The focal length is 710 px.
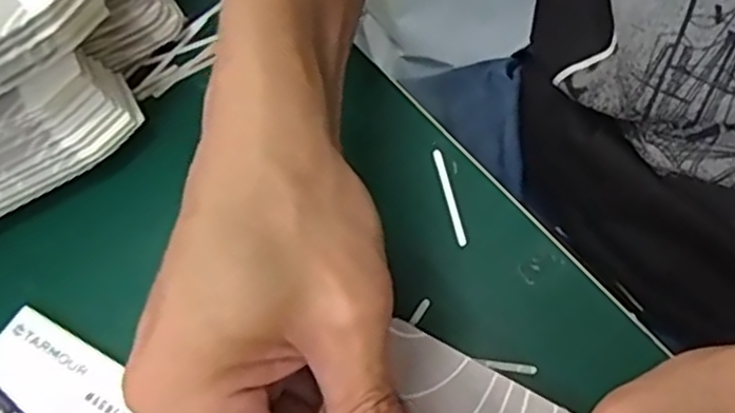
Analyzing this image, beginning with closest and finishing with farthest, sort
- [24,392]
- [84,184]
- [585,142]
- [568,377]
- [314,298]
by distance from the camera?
[314,298]
[568,377]
[24,392]
[84,184]
[585,142]

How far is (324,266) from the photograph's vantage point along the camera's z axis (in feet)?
0.647

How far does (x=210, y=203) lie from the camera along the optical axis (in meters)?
0.204

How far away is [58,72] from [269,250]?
148mm

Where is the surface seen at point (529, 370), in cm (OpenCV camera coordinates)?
(5.8, 5.8, 24.2)

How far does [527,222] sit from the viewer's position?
26.7cm

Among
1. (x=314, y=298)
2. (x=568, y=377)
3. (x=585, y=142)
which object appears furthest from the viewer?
(x=585, y=142)

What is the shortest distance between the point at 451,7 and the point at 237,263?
0.639 m

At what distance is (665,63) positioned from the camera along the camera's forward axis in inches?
10.38

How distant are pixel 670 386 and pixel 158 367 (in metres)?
0.133

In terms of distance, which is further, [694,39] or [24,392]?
[24,392]

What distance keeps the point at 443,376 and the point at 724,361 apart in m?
0.096

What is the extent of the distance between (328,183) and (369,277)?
1.15 inches

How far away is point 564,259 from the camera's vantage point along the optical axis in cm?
25.7

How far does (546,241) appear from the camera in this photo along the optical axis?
0.262 meters

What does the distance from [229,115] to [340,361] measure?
0.079 m

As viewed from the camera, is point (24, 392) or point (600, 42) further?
point (600, 42)

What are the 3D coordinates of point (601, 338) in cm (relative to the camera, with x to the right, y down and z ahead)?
(8.3, 4.7, 23.9)

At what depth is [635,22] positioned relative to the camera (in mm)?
262

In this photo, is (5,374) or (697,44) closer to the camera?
(697,44)

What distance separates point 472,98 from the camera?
1.523 feet

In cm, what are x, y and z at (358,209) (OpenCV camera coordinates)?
(-0.1, 0.1, 20.8)

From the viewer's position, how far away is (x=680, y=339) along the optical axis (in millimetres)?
358
